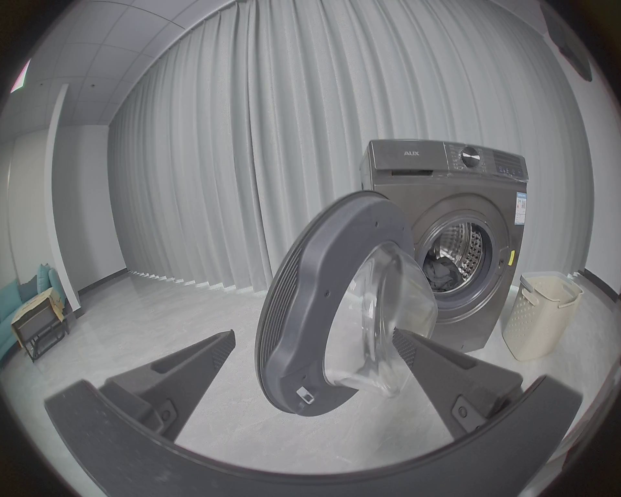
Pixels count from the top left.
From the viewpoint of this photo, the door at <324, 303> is 18.4 centimeters away.
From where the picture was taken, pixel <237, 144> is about 98.1 centimeters away.
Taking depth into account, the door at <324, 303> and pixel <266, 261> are 103.4 centimeters apart.
